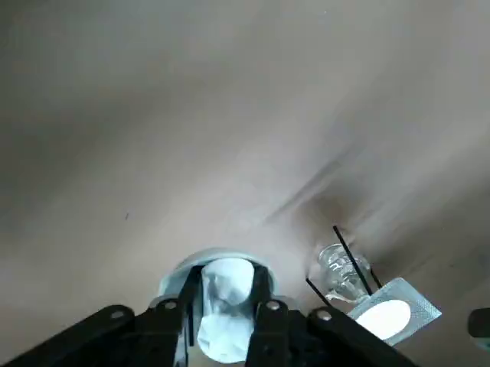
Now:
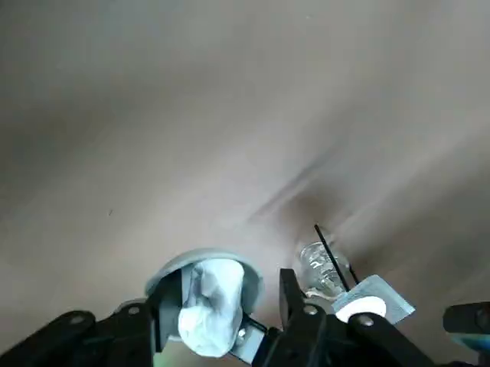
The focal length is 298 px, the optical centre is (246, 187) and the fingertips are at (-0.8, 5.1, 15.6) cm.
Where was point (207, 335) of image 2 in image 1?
[229, 340]
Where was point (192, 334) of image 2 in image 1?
[213, 340]
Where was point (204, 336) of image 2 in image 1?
[227, 342]
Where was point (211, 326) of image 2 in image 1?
[233, 330]
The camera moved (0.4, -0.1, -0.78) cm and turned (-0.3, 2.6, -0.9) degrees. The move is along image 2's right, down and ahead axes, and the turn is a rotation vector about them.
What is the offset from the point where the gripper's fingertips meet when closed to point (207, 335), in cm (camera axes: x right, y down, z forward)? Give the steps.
In image 1: (229, 340)
Lens distortion: small
With the camera's turn undone = (229, 340) rotated by (0.3, -2.6, 0.9) degrees = (213, 338)
Parallax in x = 213 - 207 = 6 px, too small to triangulate
Estimated depth: about 15.1 cm
Right of the camera = (x - centre x) * depth / focal length = (207 - 246) * 15.1 / 298 = -2.0 cm
Down from the camera = (y - centre y) * depth / focal length = (335 - 187) * 15.1 / 298 = 7.5 cm
From the fingertips = (right, down, depth) - fingertips = (-2.0, 7.5, 15.1) - (-0.8, 5.1, 15.6) = (-1.2, 2.4, -0.5) cm
Between the fingers? no
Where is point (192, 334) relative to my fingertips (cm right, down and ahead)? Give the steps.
In image 1: (213, 340)
Lens distortion: small
With the camera's turn undone = (213, 340) rotated by (0.3, -2.6, 0.9) degrees = (197, 338)
Parallax in x = 197 - 192 = 5 px, too small to triangulate
Estimated depth: about 14.9 cm
Right of the camera = (x - centre x) * depth / focal length = (192 - 246) * 14.9 / 298 = -2.7 cm
Down from the camera = (y - centre y) * depth / focal length = (334 - 187) * 14.9 / 298 = 7.4 cm
From the fingertips = (right, down, depth) - fingertips = (-2.7, 7.4, 14.9) - (-0.8, 5.1, 15.6) = (-1.9, 2.3, -0.7) cm
Between the fingers? no
